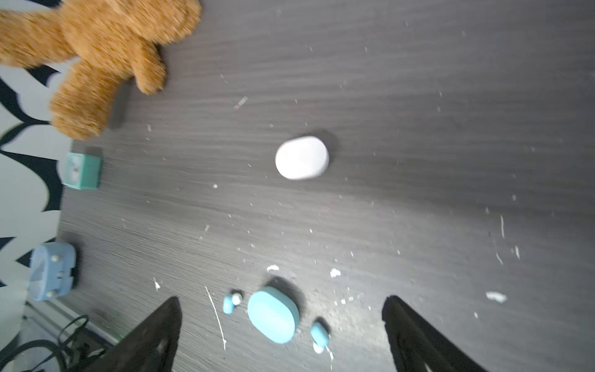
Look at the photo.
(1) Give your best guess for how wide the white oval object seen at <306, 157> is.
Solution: roughly 60 millimetres
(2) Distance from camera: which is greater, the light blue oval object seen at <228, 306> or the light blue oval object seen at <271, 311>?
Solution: the light blue oval object seen at <228, 306>
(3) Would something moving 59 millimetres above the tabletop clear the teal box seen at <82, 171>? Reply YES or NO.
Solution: YES
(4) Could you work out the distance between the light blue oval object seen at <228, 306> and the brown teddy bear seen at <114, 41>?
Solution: roughly 407 millimetres
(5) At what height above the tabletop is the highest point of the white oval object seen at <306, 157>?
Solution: roughly 26 millimetres
